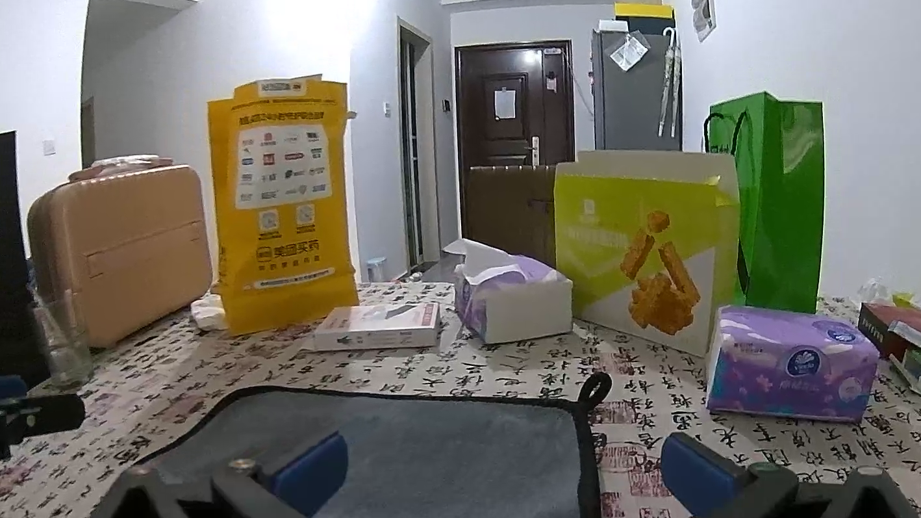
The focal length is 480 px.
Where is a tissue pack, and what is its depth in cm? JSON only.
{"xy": [506, 297], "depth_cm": 47.8}
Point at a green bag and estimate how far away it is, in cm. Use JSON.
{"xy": [773, 139], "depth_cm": 41.0}
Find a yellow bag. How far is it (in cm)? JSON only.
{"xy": [275, 139], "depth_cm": 46.7}
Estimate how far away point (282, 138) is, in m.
0.472
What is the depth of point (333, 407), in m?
0.347
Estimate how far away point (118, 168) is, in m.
0.490
